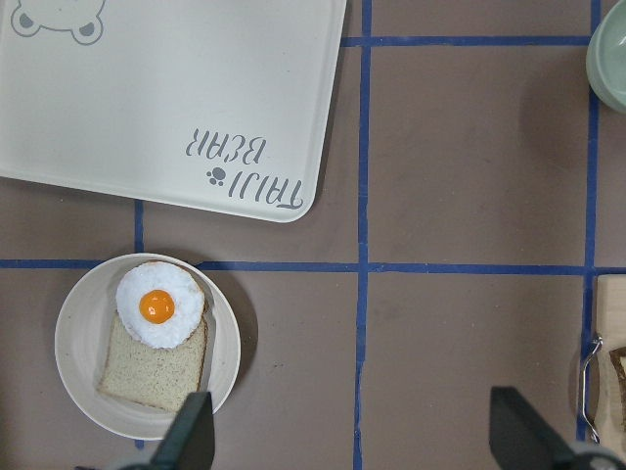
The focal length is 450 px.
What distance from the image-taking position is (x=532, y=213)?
18.70 inches

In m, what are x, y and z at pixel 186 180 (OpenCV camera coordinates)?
(-0.138, -0.059, 0.490)

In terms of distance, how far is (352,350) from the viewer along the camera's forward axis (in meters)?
0.49

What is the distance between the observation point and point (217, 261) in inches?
19.48

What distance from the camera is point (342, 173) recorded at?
48.3 cm

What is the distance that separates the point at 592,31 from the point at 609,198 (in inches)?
6.75

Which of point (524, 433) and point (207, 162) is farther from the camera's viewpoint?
point (207, 162)

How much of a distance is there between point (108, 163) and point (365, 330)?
33.2 cm

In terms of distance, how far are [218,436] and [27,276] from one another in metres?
0.28

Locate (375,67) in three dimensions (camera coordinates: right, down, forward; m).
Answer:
(0.063, -0.176, 0.476)

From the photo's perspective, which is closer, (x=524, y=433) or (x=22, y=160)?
(x=524, y=433)

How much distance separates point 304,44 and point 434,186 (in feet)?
0.66

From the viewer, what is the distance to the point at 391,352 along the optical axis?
489 mm

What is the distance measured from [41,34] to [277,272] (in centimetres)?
36.3

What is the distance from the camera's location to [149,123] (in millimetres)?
489

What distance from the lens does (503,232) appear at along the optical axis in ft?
1.57

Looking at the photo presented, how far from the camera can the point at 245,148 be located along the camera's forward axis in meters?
0.48

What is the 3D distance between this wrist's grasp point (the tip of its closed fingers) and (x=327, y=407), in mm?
360

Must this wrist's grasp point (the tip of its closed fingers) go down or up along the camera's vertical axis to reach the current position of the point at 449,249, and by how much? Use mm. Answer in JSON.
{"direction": "up", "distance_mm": 43}

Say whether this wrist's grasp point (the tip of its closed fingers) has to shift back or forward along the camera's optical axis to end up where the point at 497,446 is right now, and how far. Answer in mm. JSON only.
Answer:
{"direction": "back", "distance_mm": 20}

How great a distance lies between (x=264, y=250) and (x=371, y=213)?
121 millimetres

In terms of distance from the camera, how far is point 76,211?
0.50 metres

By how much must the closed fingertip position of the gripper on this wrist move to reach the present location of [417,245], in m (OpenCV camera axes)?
(0.097, -0.047, 0.322)

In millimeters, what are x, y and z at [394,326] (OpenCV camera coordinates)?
(85, 98, 488)
